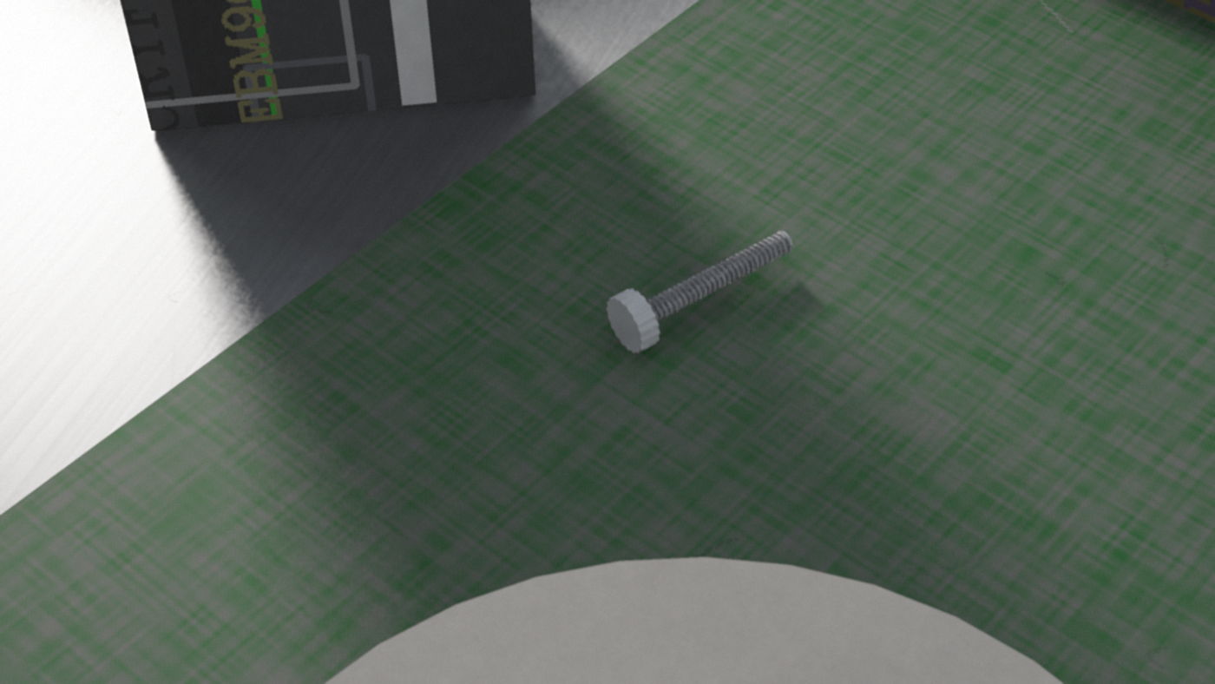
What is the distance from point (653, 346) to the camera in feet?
1.039

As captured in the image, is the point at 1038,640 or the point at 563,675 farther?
the point at 1038,640

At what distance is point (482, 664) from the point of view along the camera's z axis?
0.219 metres

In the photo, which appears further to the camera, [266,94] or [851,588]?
[266,94]

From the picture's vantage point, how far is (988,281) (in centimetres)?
32.5

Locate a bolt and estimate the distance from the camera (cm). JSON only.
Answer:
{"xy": [646, 315], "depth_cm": 31.0}

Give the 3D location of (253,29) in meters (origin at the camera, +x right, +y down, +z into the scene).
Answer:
(-0.060, -0.053, 0.341)

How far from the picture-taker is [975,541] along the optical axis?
11.39 inches

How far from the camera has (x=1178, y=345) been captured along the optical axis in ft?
1.034

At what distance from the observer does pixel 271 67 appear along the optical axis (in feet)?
1.139

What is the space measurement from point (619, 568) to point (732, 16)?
0.563 ft

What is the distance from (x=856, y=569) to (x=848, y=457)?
2.1 cm

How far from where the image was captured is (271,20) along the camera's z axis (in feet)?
1.116

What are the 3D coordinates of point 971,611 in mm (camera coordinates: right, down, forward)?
(51, 38, 281)

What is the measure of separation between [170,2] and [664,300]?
0.322ft

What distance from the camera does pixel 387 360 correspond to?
0.316 meters

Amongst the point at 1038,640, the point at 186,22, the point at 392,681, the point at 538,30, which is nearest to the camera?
the point at 392,681

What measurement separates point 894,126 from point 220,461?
132 mm
